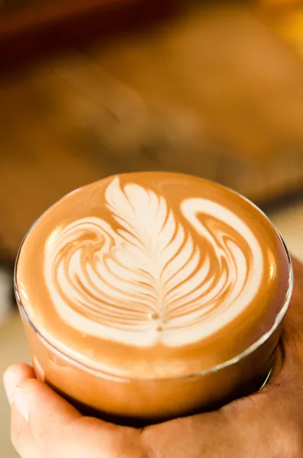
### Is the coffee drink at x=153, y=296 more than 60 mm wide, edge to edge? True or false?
true

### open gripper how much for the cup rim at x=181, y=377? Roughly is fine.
Close to 8 cm.

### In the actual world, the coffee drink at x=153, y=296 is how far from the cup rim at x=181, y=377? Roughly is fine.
About 3 cm, straight-line.

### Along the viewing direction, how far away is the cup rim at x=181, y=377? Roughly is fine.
26 cm, roughly.

